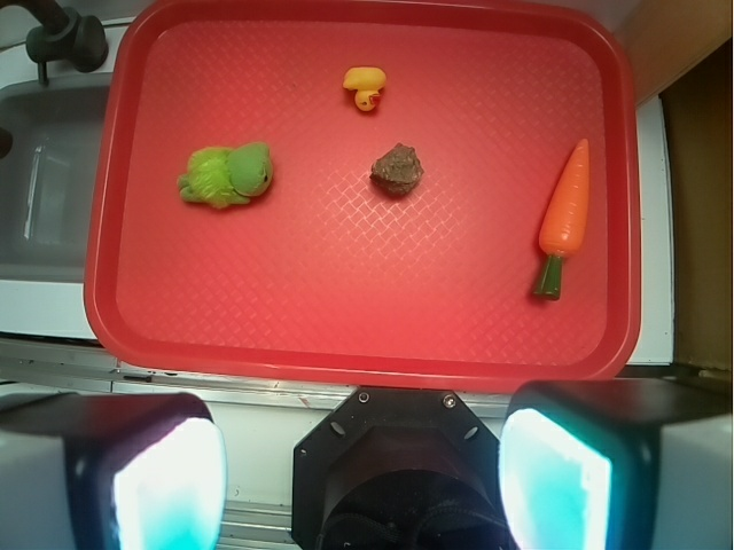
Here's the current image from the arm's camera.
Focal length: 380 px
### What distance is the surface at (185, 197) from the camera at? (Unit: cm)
about 29 centimetres

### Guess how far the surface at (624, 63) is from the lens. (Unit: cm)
about 28 centimetres

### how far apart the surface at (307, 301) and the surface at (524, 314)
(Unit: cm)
about 17 centimetres

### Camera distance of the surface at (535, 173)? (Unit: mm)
about 296 millimetres

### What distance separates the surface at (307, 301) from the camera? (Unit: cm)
about 29 centimetres

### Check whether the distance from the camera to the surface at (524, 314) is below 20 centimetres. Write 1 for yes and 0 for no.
0

